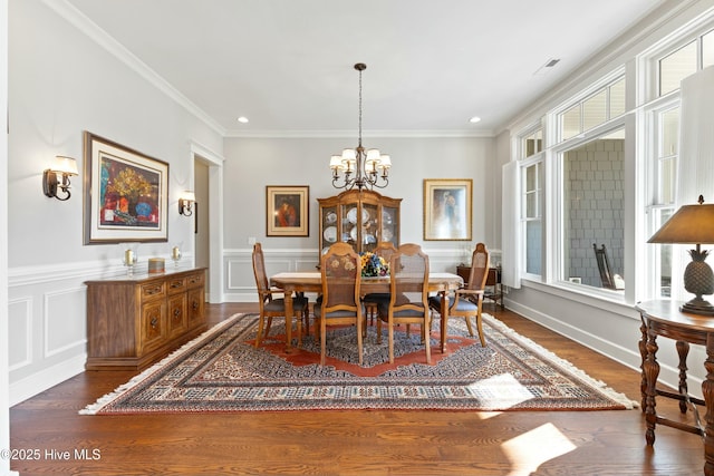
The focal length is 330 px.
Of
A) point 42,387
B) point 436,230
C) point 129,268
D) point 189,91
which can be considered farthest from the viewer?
point 436,230

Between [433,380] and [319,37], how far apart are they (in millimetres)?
3043

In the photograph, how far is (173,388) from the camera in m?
2.41

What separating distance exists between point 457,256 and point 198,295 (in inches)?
157

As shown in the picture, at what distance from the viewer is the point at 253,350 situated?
3.21 metres

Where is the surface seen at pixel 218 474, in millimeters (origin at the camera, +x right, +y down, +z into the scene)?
(-669, 1139, 1570)

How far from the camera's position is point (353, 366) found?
281cm

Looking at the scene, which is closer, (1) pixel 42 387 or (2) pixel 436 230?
(1) pixel 42 387

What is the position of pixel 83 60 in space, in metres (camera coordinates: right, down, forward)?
(-2.31, -1.50, 2.75)

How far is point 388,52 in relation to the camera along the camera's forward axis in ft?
10.3

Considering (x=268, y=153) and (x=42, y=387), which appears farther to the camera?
(x=268, y=153)

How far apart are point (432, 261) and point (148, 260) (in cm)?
406

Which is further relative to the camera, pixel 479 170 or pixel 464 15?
pixel 479 170

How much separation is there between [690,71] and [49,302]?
507 cm

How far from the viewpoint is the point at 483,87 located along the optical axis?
12.8 feet

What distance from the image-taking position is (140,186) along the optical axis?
135 inches

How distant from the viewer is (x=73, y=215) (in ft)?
8.73

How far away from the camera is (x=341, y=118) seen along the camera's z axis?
4.91 metres

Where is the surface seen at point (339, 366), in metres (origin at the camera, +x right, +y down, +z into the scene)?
(-0.15, 1.11, 2.82)

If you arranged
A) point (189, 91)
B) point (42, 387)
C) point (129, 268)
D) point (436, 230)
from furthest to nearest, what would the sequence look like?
point (436, 230), point (189, 91), point (129, 268), point (42, 387)

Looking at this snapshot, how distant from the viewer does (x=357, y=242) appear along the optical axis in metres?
5.05

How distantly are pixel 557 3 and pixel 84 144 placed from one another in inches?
156

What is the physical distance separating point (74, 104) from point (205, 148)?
2.18 metres
